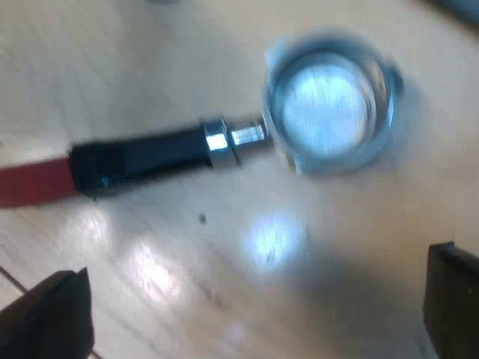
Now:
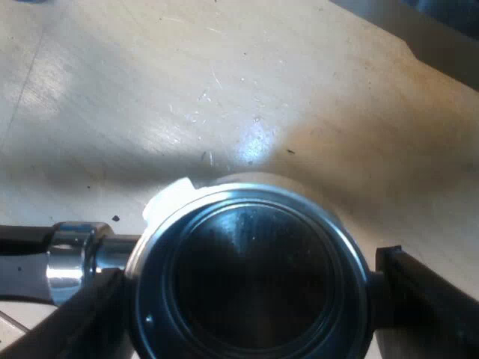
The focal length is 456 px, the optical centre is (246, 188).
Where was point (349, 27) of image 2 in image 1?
[464, 49]
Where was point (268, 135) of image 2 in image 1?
hidden
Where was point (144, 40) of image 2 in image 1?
[261, 44]
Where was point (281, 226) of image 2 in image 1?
moved
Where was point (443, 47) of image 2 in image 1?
out of view
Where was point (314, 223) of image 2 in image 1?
on the gripper
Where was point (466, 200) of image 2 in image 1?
out of view
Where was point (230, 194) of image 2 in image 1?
moved
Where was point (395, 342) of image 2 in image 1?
on the gripper
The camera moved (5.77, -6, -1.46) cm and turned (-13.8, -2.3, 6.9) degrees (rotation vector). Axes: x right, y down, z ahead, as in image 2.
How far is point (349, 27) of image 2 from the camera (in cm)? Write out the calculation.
Match in image 1: (464, 49)
Lens distortion: small
With the camera's turn undone = (464, 49) rotated by (13.8, 2.3, -6.9) degrees = (487, -120)
Disparity in y = -120 − 27 = -147 px
Pixels from centre = -120 − 188 = -308 px
Depth = (focal length × move down − pixels from centre × move ahead) ÷ disparity = (456 × (-6) − (-308) × (-1.46)) ÷ (-147) = (-2736 − 449.68) ÷ (-147) = -3185.68 ÷ (-147) = 21.7 cm
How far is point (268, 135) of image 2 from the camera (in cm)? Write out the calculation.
Match in image 1: hidden, so can't triangulate
Depth by eye ≈ 23.4 cm
